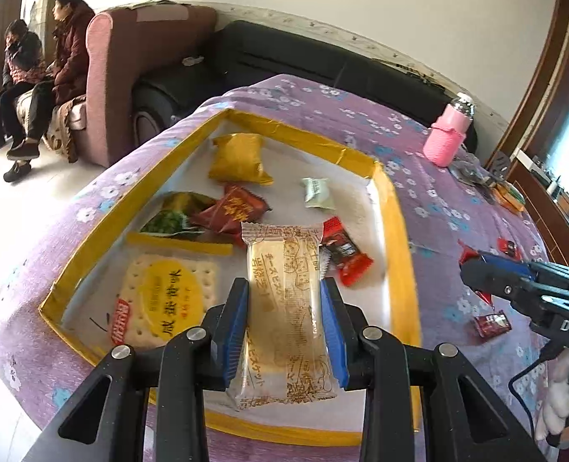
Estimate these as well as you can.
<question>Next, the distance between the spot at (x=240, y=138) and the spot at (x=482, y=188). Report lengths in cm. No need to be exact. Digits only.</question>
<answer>63</answer>
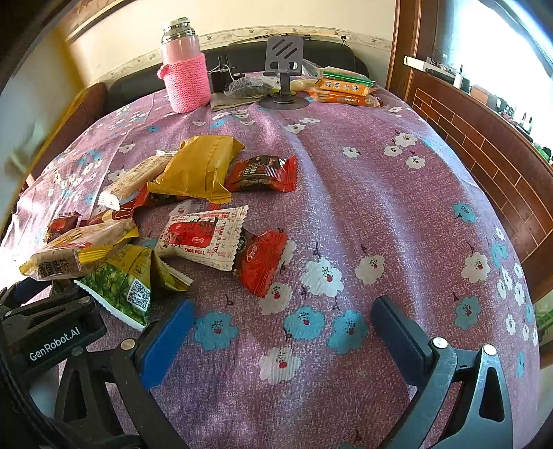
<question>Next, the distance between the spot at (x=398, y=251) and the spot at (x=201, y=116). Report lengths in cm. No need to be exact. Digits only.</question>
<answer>32</answer>
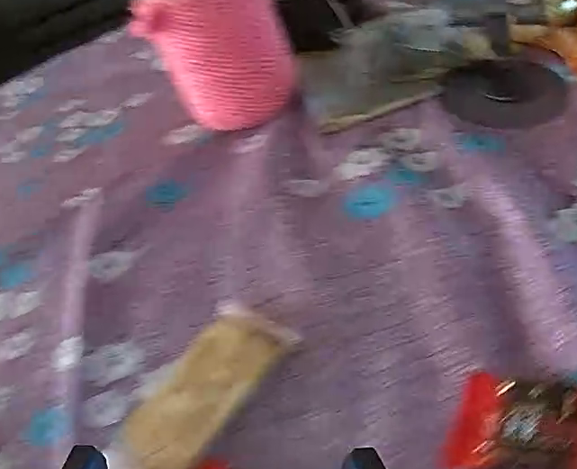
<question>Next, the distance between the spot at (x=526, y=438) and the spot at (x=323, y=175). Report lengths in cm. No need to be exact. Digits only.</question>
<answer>18</answer>
